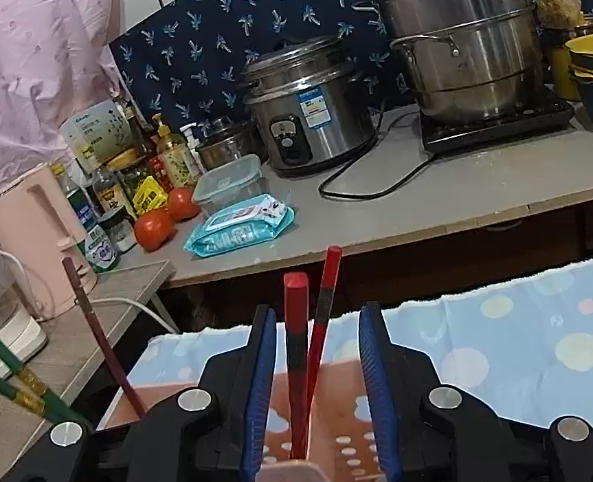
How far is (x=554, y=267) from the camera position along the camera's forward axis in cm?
64.1

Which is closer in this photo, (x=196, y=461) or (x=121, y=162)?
(x=196, y=461)

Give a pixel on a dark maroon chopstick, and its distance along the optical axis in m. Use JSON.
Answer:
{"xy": [100, 336], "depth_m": 0.250}

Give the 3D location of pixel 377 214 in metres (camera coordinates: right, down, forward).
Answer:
(0.120, -0.039, 0.623)

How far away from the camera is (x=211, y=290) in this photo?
0.768 meters

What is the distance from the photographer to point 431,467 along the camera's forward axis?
6.5 cm

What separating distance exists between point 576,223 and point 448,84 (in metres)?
0.322

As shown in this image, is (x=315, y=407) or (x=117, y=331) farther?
(x=117, y=331)

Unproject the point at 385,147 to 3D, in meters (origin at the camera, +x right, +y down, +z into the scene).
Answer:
(0.186, -0.196, 0.868)

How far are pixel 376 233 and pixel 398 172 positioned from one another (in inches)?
7.80

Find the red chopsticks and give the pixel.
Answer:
[298,347]

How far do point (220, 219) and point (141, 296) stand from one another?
196mm

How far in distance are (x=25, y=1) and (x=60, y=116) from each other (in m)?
0.344

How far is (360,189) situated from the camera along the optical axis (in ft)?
2.387

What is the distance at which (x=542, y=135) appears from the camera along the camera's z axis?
0.638 meters

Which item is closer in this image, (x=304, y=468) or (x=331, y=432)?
(x=304, y=468)

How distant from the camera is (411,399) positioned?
8.2cm

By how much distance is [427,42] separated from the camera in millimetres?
623

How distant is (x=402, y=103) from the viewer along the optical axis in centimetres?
108.1
